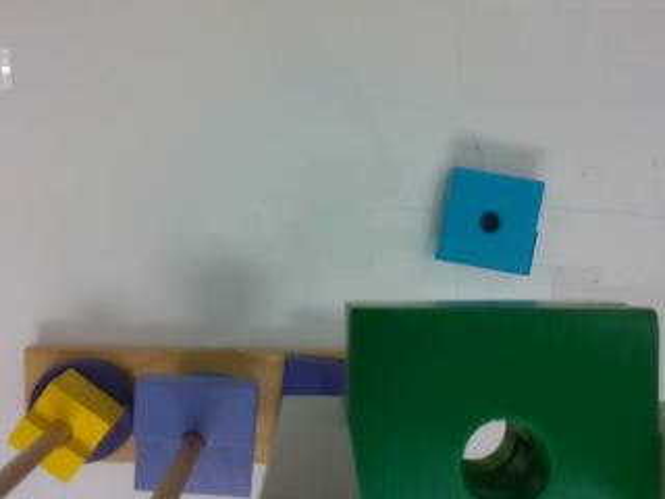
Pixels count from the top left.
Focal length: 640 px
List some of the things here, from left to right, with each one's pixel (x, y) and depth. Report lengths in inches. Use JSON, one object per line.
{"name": "yellow block", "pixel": [71, 398], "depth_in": 16.7}
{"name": "dark purple round disc", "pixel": [109, 377], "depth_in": 17.9}
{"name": "blue square block", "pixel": [167, 406], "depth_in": 16.1}
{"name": "wooden peg board", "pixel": [267, 366], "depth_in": 18.9}
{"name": "purple square block", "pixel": [304, 375], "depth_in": 18.4}
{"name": "blue square block", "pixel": [491, 219], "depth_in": 19.0}

